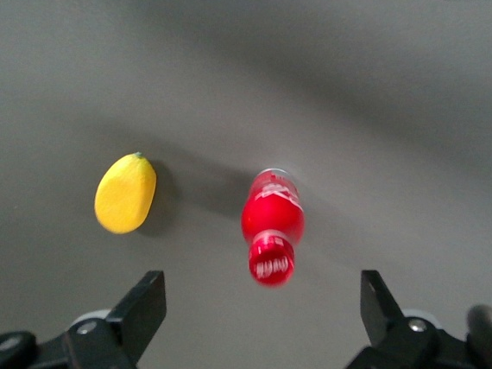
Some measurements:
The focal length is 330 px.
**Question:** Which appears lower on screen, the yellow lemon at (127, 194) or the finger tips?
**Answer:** the finger tips

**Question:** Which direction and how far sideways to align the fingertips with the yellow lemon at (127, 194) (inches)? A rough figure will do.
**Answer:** 5in to the left

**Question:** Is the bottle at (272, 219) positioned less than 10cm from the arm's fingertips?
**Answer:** yes

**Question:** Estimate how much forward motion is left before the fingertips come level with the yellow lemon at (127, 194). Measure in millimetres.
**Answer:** 164mm

